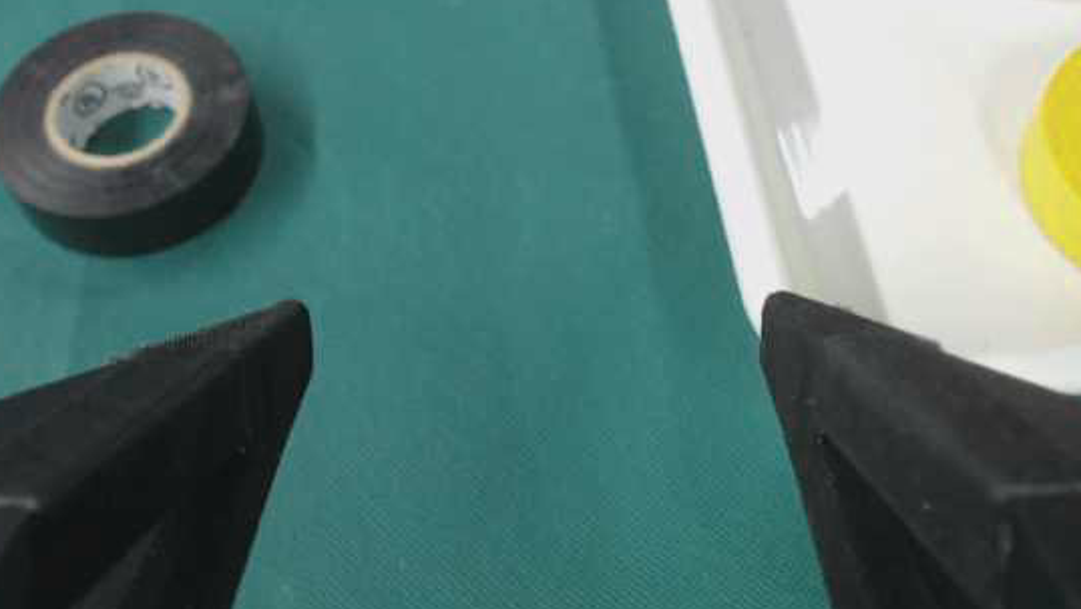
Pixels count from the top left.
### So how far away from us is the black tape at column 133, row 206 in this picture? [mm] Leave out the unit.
313

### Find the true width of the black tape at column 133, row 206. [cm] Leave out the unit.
6.3

